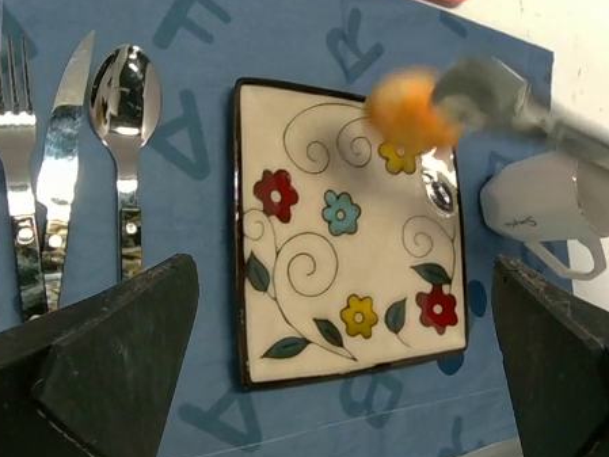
Does aligning the hand with the fork involve moving right?
1: Yes
2: No
2
How far are the tips of the gripper jaws from the floral square plate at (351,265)?
1: 26.5 centimeters
2: 18.0 centimeters
3: 38.9 centimeters
4: 57.2 centimeters
1
Compute the distance from the fingertips to the white mug.
1: 105.2 centimeters
2: 60.2 centimeters
3: 19.7 centimeters
4: 34.4 centimeters
4
What distance along the pointing axis separates the jaws from the fork?
1: 21.4 centimeters
2: 9.3 centimeters
3: 14.1 centimeters
4: 6.1 centimeters
3
